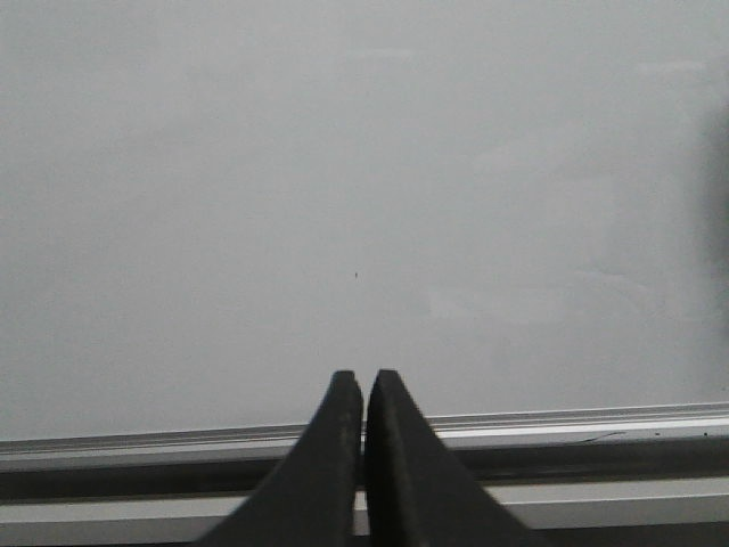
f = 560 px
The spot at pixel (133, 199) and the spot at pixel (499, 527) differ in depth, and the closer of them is the spot at pixel (499, 527).
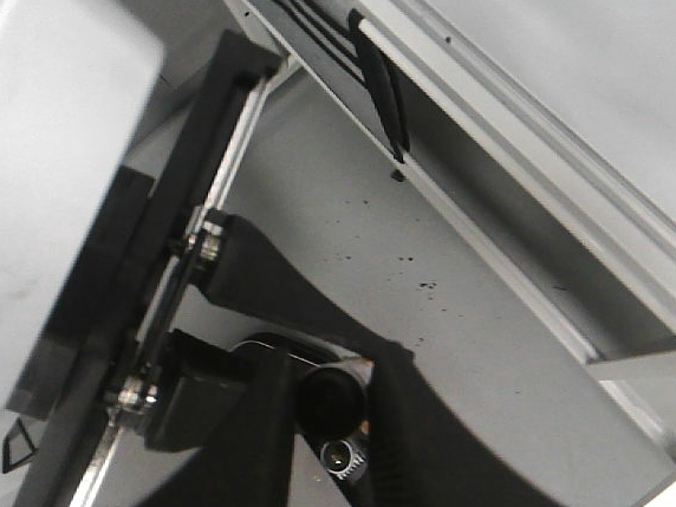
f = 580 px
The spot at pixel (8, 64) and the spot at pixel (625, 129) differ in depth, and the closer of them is the spot at pixel (8, 64).
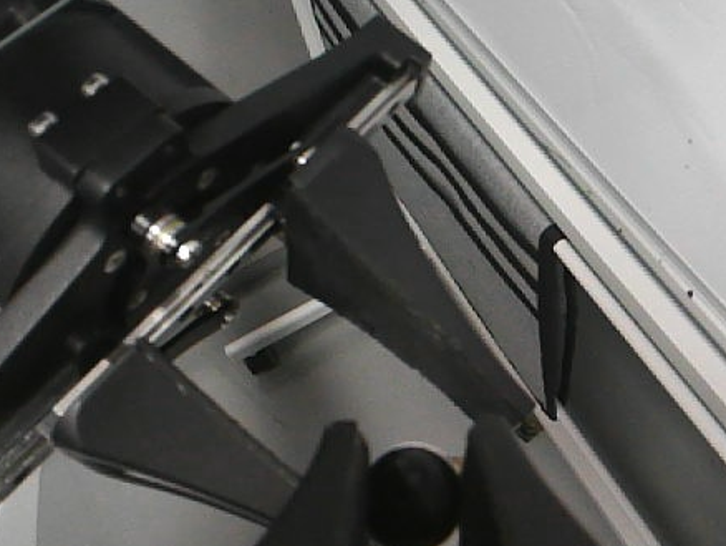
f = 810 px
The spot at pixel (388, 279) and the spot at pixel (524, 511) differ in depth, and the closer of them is the spot at pixel (524, 511).
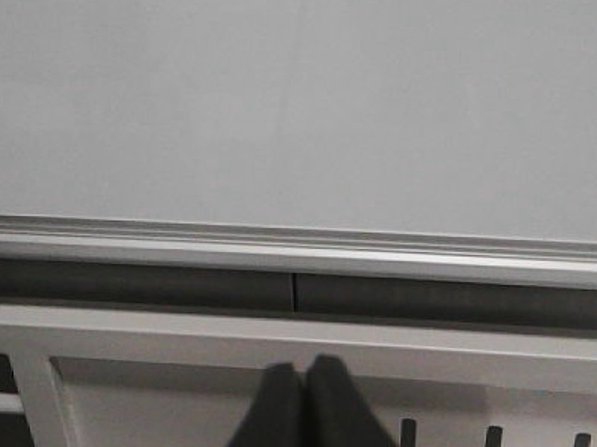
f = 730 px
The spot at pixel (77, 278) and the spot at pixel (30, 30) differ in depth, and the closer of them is the spot at pixel (30, 30).
